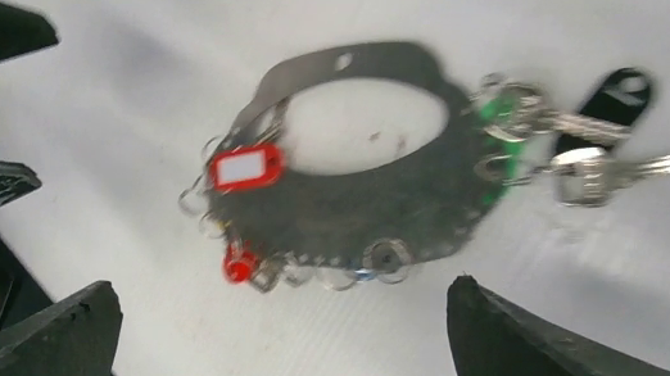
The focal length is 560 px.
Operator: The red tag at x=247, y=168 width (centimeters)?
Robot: 2.4 cm
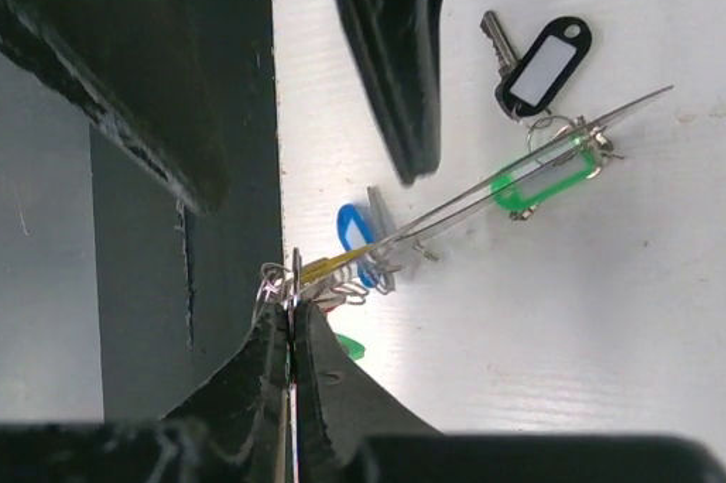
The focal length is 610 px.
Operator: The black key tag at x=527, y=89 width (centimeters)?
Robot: 2.1 cm
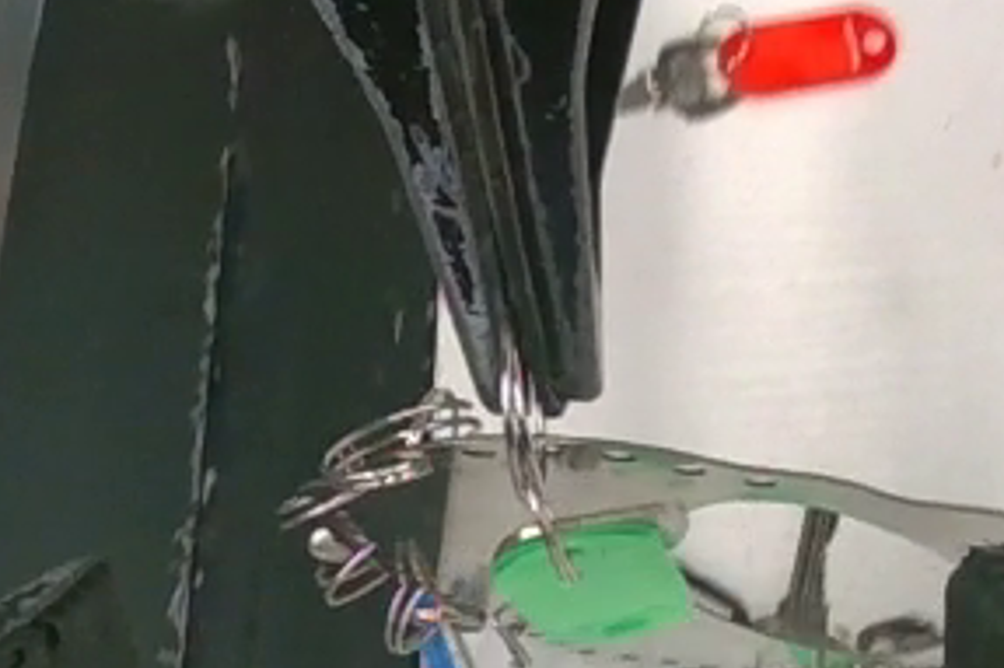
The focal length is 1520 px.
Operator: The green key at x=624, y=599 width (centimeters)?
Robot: 2.2 cm
